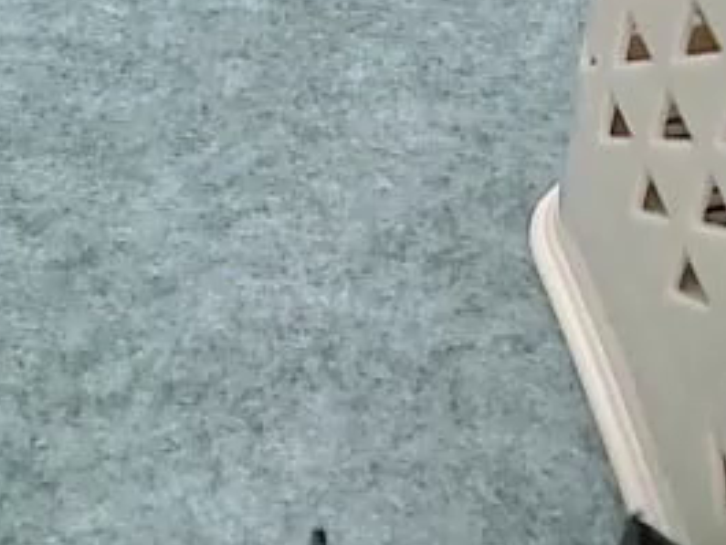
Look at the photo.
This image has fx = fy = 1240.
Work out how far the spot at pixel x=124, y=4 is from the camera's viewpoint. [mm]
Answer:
232 millimeters.
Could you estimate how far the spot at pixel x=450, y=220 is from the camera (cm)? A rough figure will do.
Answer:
21 centimeters.
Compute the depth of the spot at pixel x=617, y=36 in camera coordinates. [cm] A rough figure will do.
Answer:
17 centimeters.
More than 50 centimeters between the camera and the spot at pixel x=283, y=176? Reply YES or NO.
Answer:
NO.
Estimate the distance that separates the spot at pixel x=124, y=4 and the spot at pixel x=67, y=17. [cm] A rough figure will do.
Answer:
1 centimeter.
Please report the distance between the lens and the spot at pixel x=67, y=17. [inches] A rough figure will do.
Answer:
9 inches.
